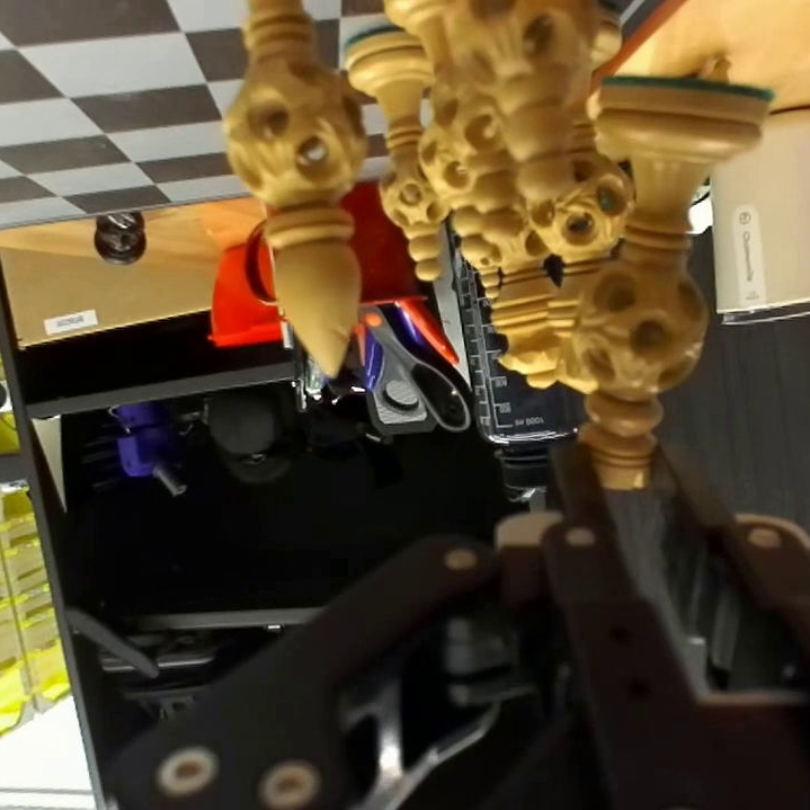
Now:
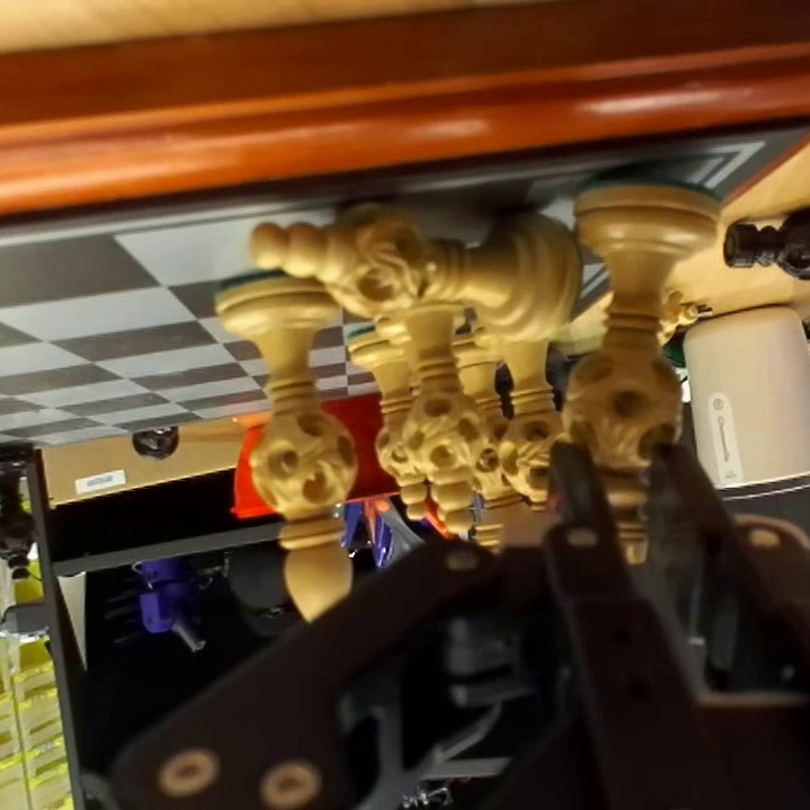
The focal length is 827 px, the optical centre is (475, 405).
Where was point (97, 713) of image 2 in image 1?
[78, 554]
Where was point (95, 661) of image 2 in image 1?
[74, 503]
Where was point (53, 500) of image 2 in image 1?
[22, 341]
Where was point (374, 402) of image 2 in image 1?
[365, 199]
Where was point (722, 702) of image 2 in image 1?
on the gripper
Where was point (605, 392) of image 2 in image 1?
moved
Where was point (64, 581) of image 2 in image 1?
[40, 427]
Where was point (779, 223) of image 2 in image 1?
out of view
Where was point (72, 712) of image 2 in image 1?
[53, 552]
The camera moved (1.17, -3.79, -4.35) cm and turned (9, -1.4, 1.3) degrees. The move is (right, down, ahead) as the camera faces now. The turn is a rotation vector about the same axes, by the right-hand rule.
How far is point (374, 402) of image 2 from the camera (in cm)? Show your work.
In image 1: (365, 199)
Lens distortion: small
Without the rotation = (365, 199) rotated by (-9, 1.4, -1.3) degrees = (385, 335)
Disparity in y = 335 - 402 = -67 px
Pixels from centre = 335 - 405 = -70 px
Depth = (focal length * move down - pixels from centre * move ahead) / disparity = (827 * (-3.79) - (-70) * (-4.35)) / (-67) = (-3134.33 - 304.5) / (-67) = -3438.83 / (-67) = 51.3 cm
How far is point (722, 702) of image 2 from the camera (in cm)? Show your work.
In image 1: it moves with the camera, so can't triangulate
Depth by eye ≈ 9.4 cm
